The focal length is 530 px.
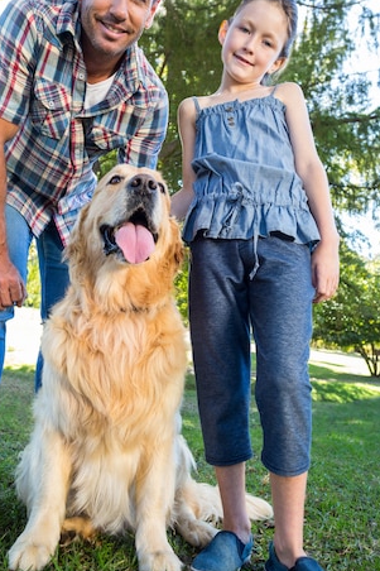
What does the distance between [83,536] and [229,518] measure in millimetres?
634

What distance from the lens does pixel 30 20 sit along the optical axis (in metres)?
2.57

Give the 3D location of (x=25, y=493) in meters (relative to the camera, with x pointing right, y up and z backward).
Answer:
(-0.74, -0.93, -2.38)

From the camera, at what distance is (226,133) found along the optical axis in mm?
2361

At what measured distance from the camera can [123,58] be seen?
115 inches

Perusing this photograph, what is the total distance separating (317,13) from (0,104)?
23.0ft

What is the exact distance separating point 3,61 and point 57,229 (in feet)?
2.86

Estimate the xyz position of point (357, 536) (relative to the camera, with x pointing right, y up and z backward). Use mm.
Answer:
(865, -1294, -2817)

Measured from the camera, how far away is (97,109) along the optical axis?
9.33 feet

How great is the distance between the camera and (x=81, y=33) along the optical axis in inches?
107

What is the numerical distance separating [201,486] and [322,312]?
361 inches

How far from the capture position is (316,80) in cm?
793

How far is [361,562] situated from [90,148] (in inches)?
97.2

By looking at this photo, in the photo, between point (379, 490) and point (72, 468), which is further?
point (379, 490)

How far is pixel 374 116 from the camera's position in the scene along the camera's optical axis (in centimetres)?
791

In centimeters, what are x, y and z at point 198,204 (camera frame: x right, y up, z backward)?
(4, 36, -232)

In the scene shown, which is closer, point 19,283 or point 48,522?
point 48,522

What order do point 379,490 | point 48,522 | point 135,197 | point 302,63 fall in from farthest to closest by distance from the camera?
point 302,63
point 379,490
point 135,197
point 48,522

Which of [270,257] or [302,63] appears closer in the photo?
[270,257]

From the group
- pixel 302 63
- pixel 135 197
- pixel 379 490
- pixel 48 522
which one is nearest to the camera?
pixel 48 522

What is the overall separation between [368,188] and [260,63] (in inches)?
252

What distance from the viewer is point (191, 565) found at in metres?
2.13

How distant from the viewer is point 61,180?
9.21 feet
